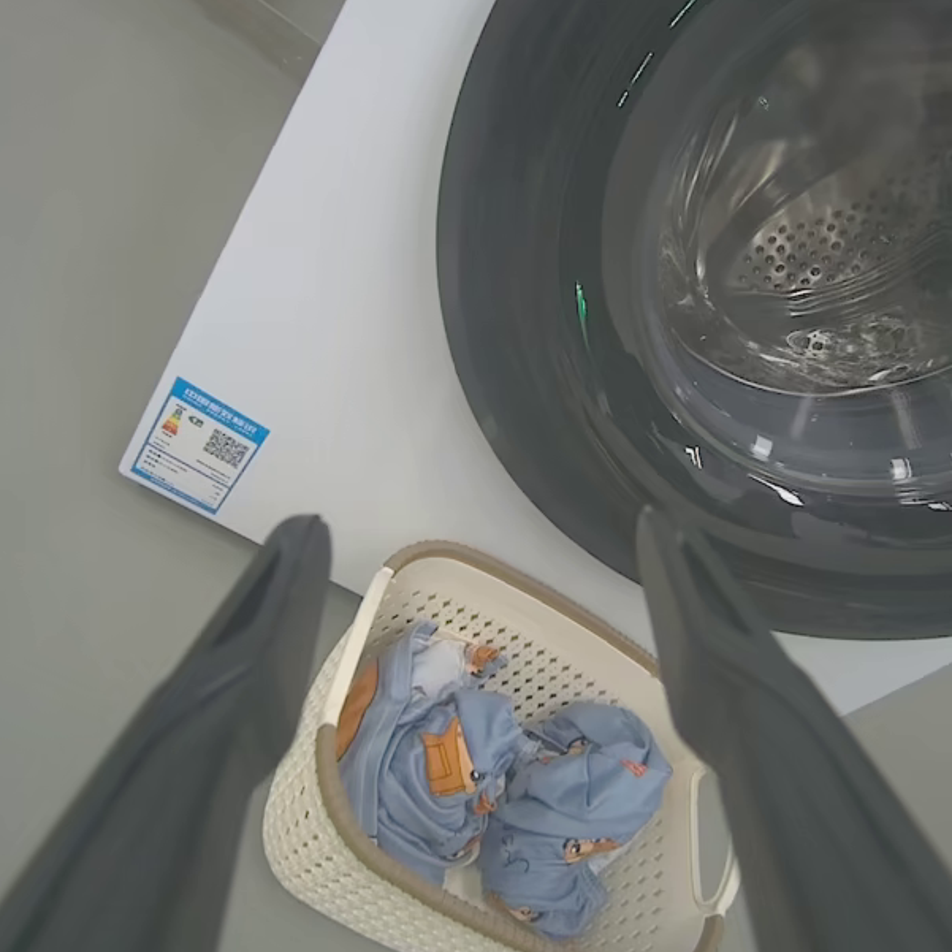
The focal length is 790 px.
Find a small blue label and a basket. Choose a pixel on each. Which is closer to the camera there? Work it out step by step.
Small blue label: at (198, 449), depth ≈ 51.5 cm
Basket: at (572, 659), depth ≈ 58.4 cm
Compare the depths: 51.5 < 58.4
Answer: small blue label
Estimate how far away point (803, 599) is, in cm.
47.5
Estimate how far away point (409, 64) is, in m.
0.354
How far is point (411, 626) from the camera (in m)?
0.564
